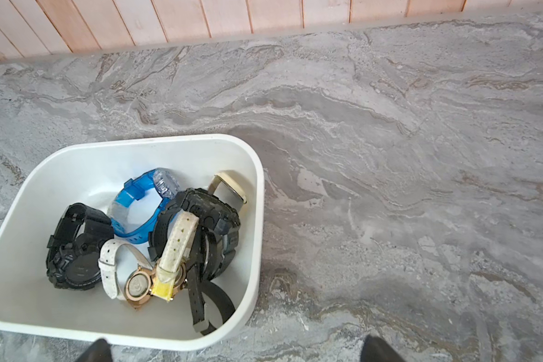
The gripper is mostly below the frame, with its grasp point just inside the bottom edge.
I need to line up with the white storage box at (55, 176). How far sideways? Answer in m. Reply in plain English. For the white storage box at (55, 176): 0.198 m to the left.
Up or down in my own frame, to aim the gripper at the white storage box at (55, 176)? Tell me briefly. Move down.
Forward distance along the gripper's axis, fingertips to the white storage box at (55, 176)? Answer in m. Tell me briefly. About 0.232 m along the axis.
